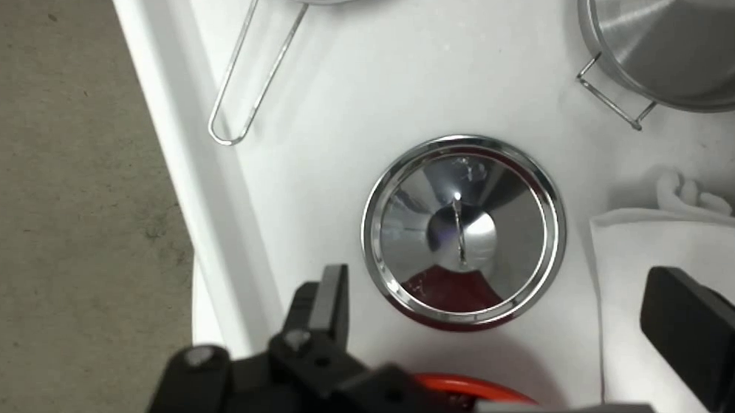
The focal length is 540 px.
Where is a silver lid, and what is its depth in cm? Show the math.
Position in the image: (465, 215)
Edges: (362, 233), (564, 233)
Apparent span = 564 - 362 = 202 px
Physical span: about 9.9 cm
Distance = focal length * physical span / apparent span = 540 * 9.9 / 202 = 26.5 cm
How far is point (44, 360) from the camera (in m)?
1.171
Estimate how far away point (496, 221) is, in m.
0.265
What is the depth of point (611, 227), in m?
0.230
